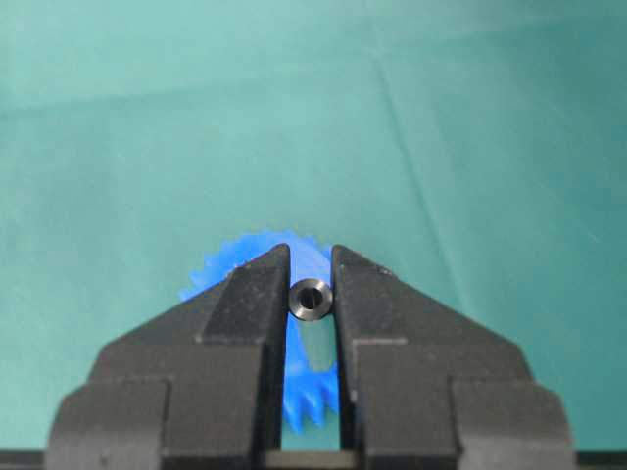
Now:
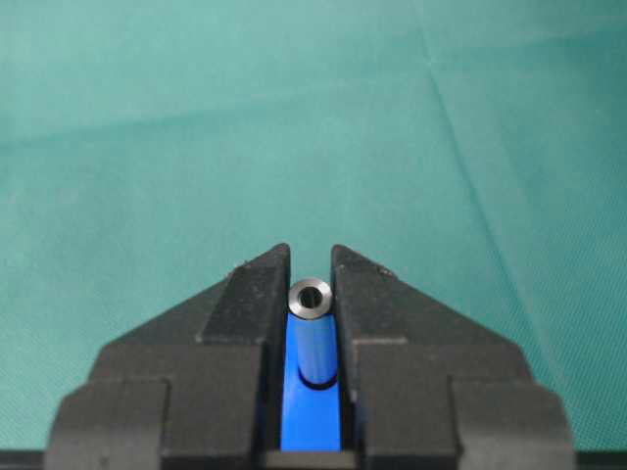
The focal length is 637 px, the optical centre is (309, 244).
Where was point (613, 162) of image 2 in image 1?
[529, 144]
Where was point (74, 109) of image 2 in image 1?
[62, 86]
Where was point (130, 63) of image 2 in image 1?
[113, 45]
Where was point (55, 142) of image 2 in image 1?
[45, 115]
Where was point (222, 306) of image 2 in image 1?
on the gripper
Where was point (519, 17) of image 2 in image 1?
[459, 15]
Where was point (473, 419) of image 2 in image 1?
on the gripper
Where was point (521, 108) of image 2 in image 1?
[455, 96]
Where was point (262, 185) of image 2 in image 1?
[229, 157]
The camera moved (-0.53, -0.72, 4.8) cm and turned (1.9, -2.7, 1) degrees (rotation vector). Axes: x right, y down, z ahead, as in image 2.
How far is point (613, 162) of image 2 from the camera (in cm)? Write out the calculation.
Same point in image 1: (529, 144)
Lens distortion: small
Corrected for the turn = (529, 144) rotated by (-1.9, 2.7, -1) degrees = (560, 160)
Shift in x = 560 - 613 = -53 px
Pixels from centre = 560 - 309 = 251 px
Depth = (focal length × move right - pixels from centre × move ahead) / shift = (637 × (-0.53) - 251 × 4.8) / (-53) = (-337.61 - 1204.8) / (-53) = -1542.41 / (-53) = 29.1 cm
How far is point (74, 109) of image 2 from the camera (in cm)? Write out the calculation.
Same point in image 1: (62, 86)
Lens distortion: small
Corrected for the turn = (62, 86) rotated by (-1.9, 2.7, -1) degrees = (95, 115)
Shift in x = 95 - 74 = 21 px
Pixels from centre = 95 - 309 = -214 px
Depth = (focal length × move right - pixels from centre × move ahead) / shift = (637 × (-0.53) - (-214) × 4.8) / 21 = (-337.61 - (-1027.2)) / 21 = 689.59 / 21 = 32.8 cm
